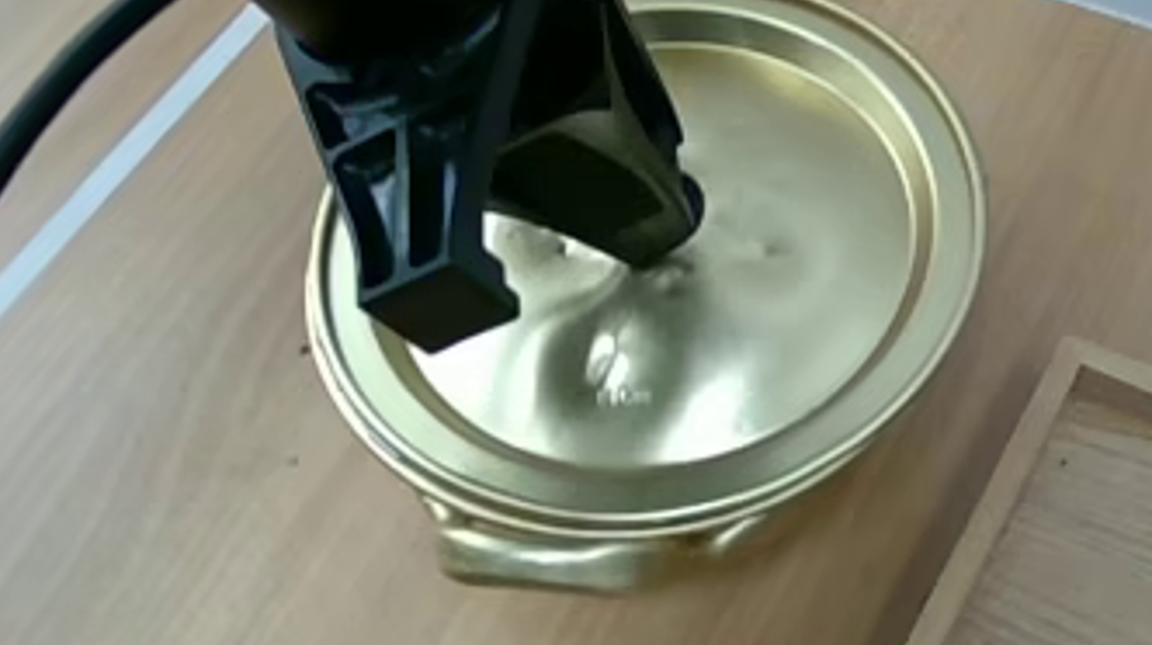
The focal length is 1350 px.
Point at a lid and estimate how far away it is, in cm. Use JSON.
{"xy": [667, 397], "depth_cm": 31.8}
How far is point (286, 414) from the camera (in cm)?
40.6
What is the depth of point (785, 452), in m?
0.310
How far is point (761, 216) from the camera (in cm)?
34.1
